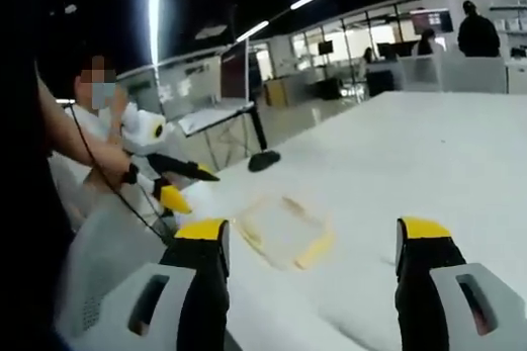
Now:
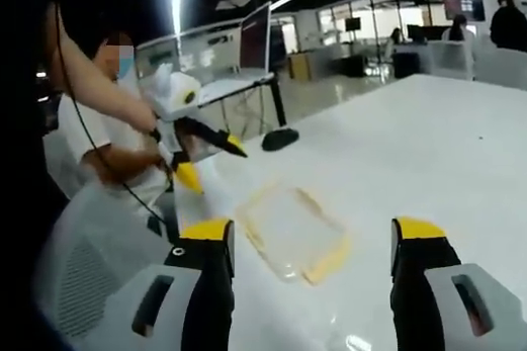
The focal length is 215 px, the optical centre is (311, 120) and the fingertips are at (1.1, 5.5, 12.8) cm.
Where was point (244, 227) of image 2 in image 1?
[241, 230]
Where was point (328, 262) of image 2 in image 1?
[315, 251]
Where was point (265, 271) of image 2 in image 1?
[262, 263]
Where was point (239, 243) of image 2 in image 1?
[233, 241]
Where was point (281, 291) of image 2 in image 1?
[278, 277]
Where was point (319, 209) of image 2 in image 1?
[304, 213]
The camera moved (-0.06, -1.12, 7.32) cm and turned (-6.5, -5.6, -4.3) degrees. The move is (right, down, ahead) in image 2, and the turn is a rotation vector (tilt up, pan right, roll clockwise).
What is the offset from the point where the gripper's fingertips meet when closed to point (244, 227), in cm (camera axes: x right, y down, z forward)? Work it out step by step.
In image 1: (241, 230)
Lens distortion: too large to triangulate
Estimated depth ≈ 29.0 cm
Right of the camera ≈ -10.3 cm
Down from the camera ≈ 16.5 cm
Offset = (right, down, depth) - fingertips = (-10.3, 16.5, 29.0) - (1.1, 5.5, 12.8) = (-11.4, 11.0, 16.2) cm
Is that point where the fingertips would close? no
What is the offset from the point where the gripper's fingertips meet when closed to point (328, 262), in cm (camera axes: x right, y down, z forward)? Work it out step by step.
In image 1: (315, 251)
Lens distortion: too large to triangulate
Estimated depth ≈ 21.6 cm
Right of the camera ≈ 2.0 cm
Down from the camera ≈ 17.1 cm
Offset = (right, down, depth) - fingertips = (2.0, 17.1, 21.6) - (1.1, 5.5, 12.8) = (0.9, 11.6, 8.8) cm
Is that point where the fingertips would close? no
